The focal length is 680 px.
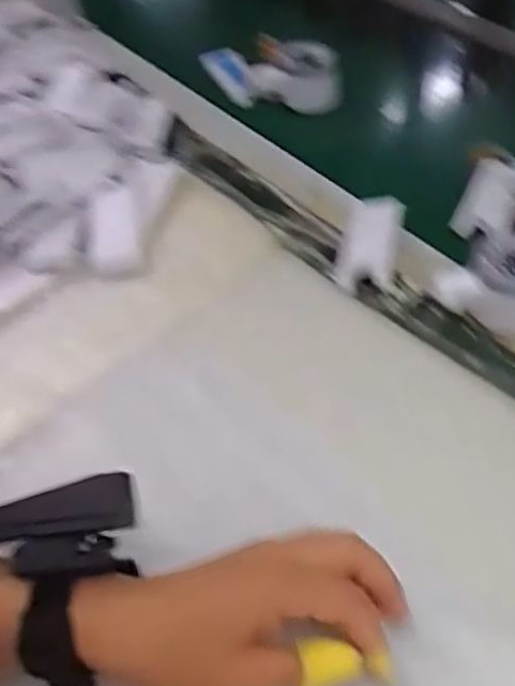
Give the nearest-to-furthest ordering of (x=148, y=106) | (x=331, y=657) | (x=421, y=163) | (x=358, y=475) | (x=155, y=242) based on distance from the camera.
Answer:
(x=331, y=657), (x=358, y=475), (x=155, y=242), (x=148, y=106), (x=421, y=163)

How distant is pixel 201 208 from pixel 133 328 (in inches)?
5.32

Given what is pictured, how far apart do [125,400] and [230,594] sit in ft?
0.64

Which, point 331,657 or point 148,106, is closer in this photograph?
point 331,657

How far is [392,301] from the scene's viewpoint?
1.656 feet

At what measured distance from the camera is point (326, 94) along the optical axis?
674 mm

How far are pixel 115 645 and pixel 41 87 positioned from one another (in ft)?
1.82

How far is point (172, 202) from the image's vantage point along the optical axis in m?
0.59

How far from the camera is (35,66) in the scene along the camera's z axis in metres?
0.70

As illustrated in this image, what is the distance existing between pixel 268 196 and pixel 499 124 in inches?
20.18

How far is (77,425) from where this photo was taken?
0.48 meters

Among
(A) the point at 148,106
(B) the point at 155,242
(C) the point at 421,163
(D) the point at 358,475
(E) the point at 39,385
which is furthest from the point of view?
(C) the point at 421,163

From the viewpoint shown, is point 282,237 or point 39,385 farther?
point 282,237

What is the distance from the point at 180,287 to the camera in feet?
1.74

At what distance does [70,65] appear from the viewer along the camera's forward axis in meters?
0.69

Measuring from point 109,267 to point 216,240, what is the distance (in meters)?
0.09

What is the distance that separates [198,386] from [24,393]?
119 mm

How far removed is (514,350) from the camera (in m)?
0.46

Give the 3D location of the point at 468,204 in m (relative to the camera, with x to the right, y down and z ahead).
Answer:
(0.175, -0.115, 0.538)

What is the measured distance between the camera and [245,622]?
0.32m

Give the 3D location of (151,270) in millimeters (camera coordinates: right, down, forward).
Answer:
(-81, -59, 544)

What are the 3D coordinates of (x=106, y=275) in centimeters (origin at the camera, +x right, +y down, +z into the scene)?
(-11.6, -5.5, 54.8)

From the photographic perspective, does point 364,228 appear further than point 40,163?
No
